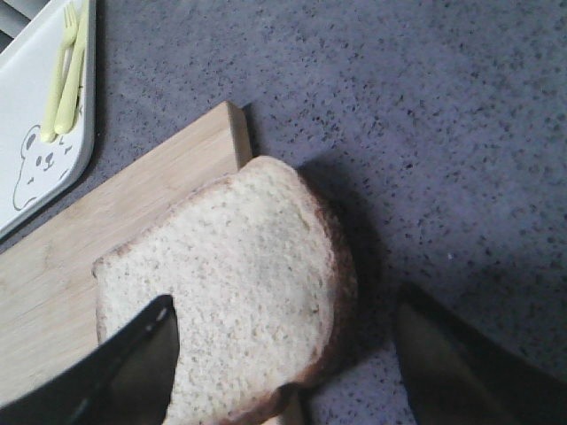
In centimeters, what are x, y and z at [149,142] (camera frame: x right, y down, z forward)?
(-9.5, -4.3, 31.6)

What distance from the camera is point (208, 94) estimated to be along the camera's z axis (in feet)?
0.963

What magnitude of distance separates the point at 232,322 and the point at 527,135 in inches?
5.34

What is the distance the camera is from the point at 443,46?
0.660 feet

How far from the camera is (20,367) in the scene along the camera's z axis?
0.286 meters

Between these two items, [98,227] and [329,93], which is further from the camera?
[98,227]

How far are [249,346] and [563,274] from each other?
11.3 centimetres

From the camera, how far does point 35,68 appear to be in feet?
1.586

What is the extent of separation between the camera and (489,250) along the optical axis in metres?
0.162

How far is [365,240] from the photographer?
7.54 inches

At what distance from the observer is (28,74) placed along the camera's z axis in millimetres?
490

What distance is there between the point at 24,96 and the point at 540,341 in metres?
0.517

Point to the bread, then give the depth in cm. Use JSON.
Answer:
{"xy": [240, 275], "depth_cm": 18.2}

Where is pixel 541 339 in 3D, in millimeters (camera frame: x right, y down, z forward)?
(85, 45, 144)

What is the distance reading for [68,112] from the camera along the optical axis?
385 mm

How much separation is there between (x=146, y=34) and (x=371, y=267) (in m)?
0.294

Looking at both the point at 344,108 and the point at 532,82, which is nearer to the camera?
the point at 532,82

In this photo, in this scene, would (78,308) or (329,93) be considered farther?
(78,308)
